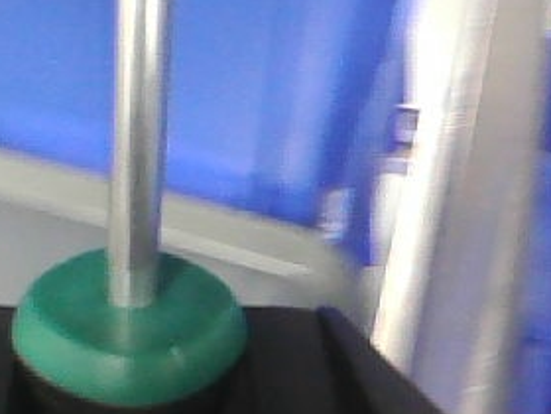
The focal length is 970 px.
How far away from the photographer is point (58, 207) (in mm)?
432

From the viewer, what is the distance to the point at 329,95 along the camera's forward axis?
14.98 inches

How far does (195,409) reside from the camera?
105 millimetres

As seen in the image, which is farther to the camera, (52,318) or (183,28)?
(183,28)

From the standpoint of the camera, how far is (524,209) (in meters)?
0.443

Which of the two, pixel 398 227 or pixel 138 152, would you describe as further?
pixel 398 227

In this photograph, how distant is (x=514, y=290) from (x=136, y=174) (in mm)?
326

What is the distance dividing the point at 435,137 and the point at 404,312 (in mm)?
112

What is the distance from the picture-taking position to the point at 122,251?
107 millimetres

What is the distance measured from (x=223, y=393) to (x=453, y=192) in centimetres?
34.6

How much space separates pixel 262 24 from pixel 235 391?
0.267 metres

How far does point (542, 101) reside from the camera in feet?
1.643

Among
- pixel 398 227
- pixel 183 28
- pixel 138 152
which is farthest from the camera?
pixel 398 227

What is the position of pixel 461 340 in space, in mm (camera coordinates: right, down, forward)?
(68, 49, 388)

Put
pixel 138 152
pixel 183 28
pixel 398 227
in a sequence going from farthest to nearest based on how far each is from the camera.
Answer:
pixel 398 227, pixel 183 28, pixel 138 152

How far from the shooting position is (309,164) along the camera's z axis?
40.6 centimetres

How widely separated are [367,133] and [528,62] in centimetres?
13.0

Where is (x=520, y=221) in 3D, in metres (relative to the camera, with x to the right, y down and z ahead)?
(0.102, 0.005, 0.436)

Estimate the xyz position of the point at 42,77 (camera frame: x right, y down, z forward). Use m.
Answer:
(-0.100, -0.055, 0.411)

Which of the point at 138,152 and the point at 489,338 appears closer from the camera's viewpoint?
the point at 138,152

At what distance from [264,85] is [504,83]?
6.55 inches

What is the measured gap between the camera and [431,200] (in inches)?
17.37

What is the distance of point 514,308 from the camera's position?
405mm
